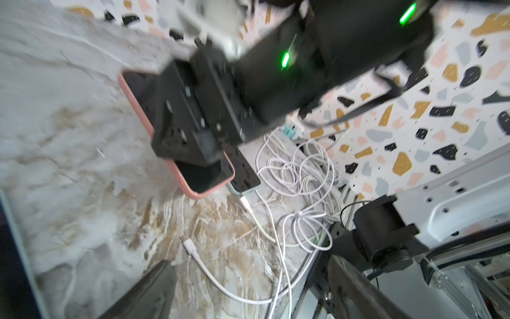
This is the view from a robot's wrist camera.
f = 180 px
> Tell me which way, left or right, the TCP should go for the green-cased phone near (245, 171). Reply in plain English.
left
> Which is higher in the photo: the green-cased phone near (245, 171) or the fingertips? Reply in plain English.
The green-cased phone near (245, 171) is higher in the photo.
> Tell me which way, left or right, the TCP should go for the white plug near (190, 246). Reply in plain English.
left
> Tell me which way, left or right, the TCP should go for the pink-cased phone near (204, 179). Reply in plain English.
left
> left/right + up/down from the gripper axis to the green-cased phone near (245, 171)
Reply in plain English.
It's 1.3 cm left and 8.3 cm down in the gripper's frame.
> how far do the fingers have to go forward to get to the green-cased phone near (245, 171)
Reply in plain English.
24.8 cm.
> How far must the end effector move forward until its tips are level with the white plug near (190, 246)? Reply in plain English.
Estimated 9.6 cm.
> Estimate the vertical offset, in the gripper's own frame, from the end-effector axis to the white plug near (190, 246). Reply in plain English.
For the arm to point straight at the white plug near (190, 246), its up/down shift in the gripper's frame is 10.0 cm down.
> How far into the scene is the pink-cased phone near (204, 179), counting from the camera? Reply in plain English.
It's 19.3 cm away.
